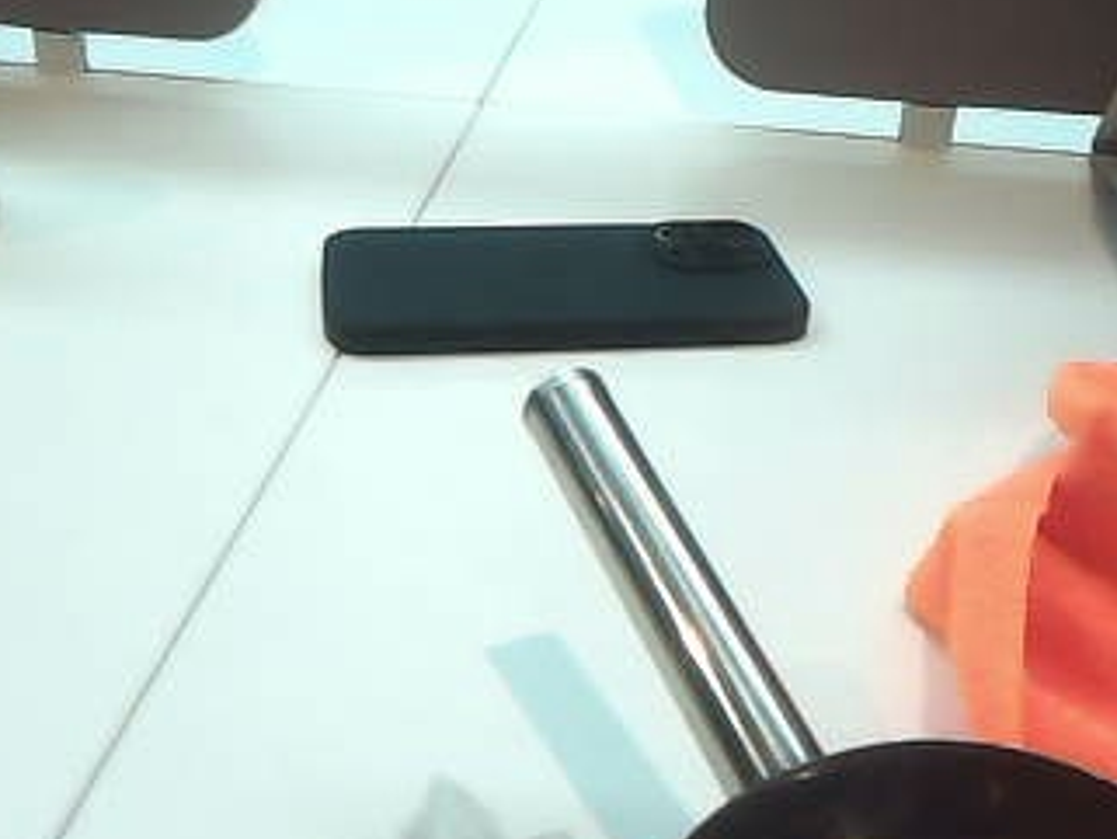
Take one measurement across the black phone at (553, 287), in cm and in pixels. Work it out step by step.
Physical size: about 16.0 cm
Edges: (325, 293), (795, 281)
Size in the image = sqrt((795 - 325)^2 + (293 - 281)^2) = 470 px
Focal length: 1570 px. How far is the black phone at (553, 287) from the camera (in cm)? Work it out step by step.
Distance from the camera = focal length * physical size / size in the image = 1570 * 16.0 / 470 = 53.4 cm
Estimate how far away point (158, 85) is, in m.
0.740
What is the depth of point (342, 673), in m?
0.366
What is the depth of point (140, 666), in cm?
36.6
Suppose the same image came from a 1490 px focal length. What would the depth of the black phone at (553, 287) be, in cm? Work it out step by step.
Distance from the camera = focal length * physical size / size in the image = 1490 * 16.0 / 470 = 50.7 cm
